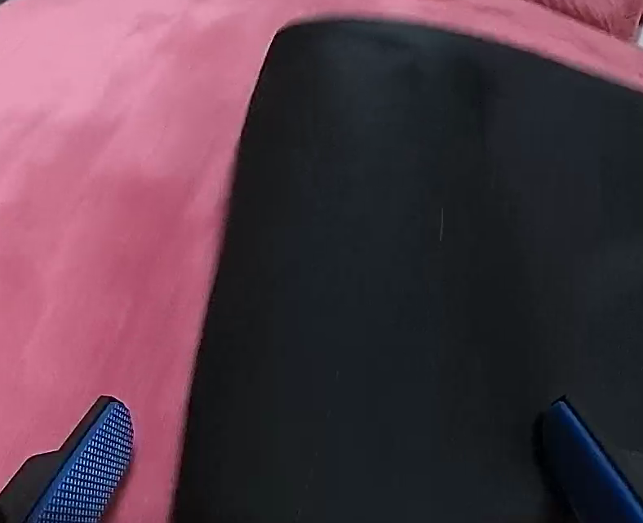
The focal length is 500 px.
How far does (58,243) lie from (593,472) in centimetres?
17.4

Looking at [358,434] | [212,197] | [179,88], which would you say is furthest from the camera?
[179,88]

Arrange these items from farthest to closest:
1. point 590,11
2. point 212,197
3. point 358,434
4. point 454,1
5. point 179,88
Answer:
point 590,11 → point 454,1 → point 179,88 → point 212,197 → point 358,434

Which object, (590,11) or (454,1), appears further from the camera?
(590,11)

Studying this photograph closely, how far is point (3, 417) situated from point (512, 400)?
141mm

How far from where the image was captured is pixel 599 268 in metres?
0.176

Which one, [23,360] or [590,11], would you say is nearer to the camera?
[23,360]

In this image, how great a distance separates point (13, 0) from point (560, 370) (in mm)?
540

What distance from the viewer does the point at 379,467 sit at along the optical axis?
0.381 ft

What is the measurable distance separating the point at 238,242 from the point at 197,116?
113mm

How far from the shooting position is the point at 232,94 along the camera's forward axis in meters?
0.273

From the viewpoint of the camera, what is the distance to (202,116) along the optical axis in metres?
0.246

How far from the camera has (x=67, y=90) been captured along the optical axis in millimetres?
247

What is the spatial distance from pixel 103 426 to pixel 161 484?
2.5 centimetres

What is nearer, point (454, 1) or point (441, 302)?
point (441, 302)

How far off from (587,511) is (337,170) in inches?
5.48

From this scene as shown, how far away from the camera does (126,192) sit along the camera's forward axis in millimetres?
190

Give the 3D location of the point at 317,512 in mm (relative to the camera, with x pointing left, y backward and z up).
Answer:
(1, -108, -58)

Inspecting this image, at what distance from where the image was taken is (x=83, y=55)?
289mm

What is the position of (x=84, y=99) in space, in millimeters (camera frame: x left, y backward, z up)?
(128, -242, 87)

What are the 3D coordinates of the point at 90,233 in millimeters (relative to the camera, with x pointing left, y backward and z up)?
(84, -169, 10)

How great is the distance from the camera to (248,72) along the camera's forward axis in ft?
0.989

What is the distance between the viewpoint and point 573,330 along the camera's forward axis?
15.3 cm
